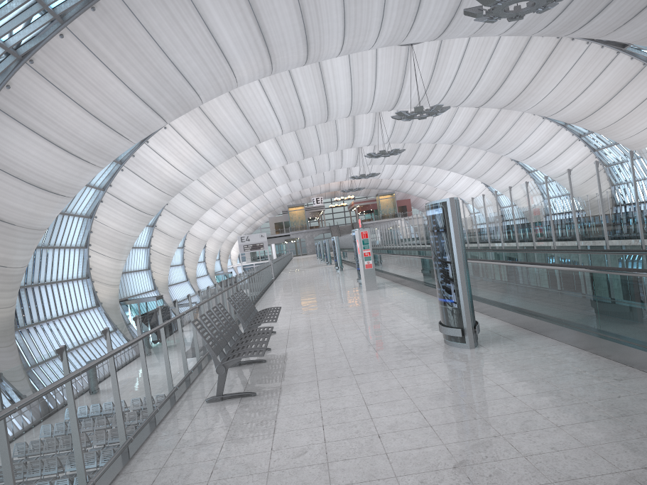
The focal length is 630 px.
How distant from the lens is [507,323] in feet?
30.3

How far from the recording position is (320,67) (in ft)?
142

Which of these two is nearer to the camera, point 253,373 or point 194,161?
point 253,373

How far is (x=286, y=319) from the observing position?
1395 centimetres

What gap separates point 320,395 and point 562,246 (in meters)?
6.34

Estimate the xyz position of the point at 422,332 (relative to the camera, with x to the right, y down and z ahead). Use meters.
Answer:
(1.49, 1.36, 9.49)

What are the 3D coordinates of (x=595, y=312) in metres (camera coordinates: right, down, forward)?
(2.89, 0.74, 6.62)

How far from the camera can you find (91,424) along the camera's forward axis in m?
4.71

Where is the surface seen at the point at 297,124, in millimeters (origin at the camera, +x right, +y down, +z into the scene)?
(-2073, -9337, 49872)

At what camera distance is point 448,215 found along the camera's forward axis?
7766 millimetres

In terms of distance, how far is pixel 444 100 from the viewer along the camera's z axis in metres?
50.5

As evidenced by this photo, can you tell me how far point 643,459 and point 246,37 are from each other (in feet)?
90.3

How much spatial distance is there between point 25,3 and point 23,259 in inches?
562

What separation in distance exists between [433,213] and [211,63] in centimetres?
2367

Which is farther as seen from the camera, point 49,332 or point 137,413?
point 49,332

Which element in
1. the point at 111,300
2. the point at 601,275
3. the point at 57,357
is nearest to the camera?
the point at 57,357

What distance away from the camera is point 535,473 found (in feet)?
12.2

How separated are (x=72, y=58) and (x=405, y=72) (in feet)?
84.8

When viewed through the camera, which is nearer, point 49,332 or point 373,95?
point 49,332

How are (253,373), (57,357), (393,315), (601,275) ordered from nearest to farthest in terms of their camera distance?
(57,357), (601,275), (253,373), (393,315)

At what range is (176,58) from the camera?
27894 millimetres

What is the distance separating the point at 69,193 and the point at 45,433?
3023 centimetres

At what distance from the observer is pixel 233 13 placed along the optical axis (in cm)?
2692
